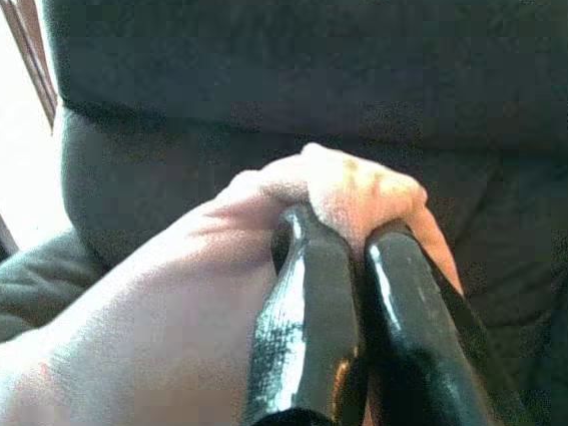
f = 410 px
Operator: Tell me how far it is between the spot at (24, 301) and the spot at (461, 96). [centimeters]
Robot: roughly 52.4 cm
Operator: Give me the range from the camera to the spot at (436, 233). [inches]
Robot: roughly 4.3 in
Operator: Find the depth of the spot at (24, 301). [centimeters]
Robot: roughly 47.5 cm
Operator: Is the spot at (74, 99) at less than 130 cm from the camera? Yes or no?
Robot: yes
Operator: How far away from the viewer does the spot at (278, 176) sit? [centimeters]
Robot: roughly 10.3 cm
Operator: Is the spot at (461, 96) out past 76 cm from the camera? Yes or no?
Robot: no
